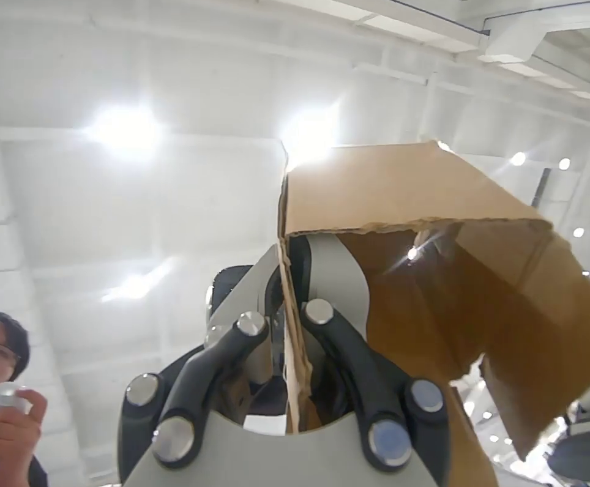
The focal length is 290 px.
> Give me the range from the camera to the surface at <187, 252>.
[A] 8.44 meters
[B] 0.93 meters
[C] 1.95 meters
[D] 4.05 meters
D
> Give me the range from the camera to the surface at <162, 262>.
[A] 3.99 meters
[B] 7.53 meters
A
> Give me the range from the camera to the surface at <148, 6>.
[A] 1.16 meters
[B] 3.22 meters
[C] 5.38 meters
[D] 1.93 meters
B
> Give me the range from the camera to the surface at <103, 321>.
[A] 3.94 meters
[B] 1.83 meters
[C] 8.48 meters
A
